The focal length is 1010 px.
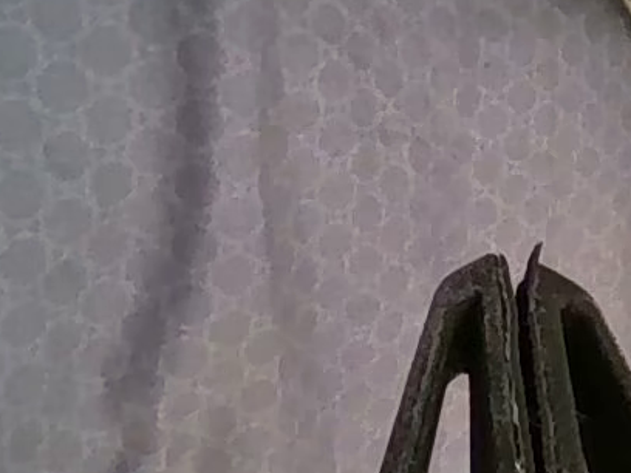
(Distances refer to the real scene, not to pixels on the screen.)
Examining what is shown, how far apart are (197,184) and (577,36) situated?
93 mm

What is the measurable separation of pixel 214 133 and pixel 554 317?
78 mm

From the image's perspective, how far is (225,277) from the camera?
0.173 m

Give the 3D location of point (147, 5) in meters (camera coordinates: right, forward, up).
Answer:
(-0.024, 0.155, 0.034)

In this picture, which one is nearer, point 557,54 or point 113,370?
point 113,370

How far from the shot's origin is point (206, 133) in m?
0.165

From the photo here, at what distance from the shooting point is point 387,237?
193 mm

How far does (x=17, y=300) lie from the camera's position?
152mm

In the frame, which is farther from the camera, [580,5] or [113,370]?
[580,5]

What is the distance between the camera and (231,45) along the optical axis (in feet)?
0.538

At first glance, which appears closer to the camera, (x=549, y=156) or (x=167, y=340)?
(x=167, y=340)

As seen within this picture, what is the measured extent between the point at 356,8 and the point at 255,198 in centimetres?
3.7

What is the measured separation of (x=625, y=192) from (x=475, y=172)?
0.049m

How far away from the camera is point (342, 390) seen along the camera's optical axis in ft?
0.640

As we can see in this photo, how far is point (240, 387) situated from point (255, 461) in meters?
0.017

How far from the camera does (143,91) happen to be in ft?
0.515

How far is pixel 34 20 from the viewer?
0.146 meters

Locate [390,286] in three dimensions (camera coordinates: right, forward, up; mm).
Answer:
(15, 196, -10)

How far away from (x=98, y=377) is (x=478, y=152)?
0.087 meters

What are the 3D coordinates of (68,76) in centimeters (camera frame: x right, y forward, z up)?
(-3.5, 15.0, 2.2)

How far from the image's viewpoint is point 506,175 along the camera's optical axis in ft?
0.685
